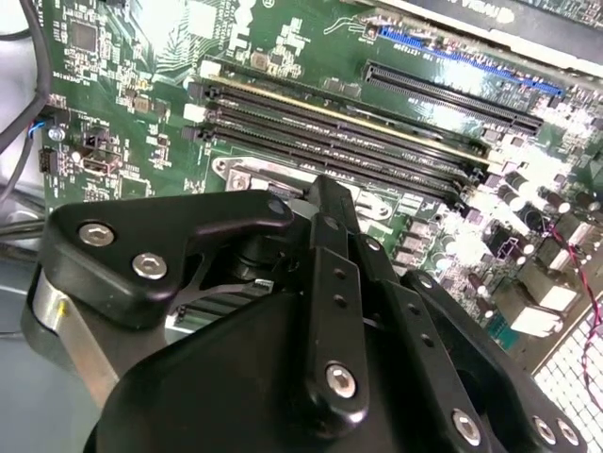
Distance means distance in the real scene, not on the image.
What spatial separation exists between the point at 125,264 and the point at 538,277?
0.227 m

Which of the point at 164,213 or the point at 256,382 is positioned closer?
the point at 256,382

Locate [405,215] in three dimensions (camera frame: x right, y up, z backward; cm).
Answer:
(6.1, 0.5, -21.7)

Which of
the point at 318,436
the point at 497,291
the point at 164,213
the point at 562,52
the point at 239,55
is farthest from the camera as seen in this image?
the point at 497,291

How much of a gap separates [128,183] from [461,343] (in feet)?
0.618

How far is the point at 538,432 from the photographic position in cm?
7.9

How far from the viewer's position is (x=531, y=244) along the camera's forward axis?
0.694 feet

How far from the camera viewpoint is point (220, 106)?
184mm

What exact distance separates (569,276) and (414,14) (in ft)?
0.610

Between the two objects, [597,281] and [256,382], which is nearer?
[256,382]

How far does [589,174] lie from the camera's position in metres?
0.202

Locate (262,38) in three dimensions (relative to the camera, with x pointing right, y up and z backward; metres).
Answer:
(-0.018, 0.087, -0.174)

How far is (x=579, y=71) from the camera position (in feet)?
0.374

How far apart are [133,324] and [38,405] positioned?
6.79 inches

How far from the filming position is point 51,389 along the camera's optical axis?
19.8cm

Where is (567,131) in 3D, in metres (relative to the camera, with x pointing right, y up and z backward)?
(0.139, 0.048, -0.192)

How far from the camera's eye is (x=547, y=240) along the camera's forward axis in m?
0.221

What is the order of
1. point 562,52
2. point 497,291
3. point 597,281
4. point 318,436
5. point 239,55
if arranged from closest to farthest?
point 318,436
point 562,52
point 239,55
point 597,281
point 497,291

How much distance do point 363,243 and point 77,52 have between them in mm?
166

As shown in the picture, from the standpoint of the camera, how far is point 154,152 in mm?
203

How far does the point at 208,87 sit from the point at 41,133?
0.337 feet

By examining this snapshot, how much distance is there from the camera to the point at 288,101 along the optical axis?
180 millimetres

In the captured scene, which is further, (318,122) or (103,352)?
(318,122)
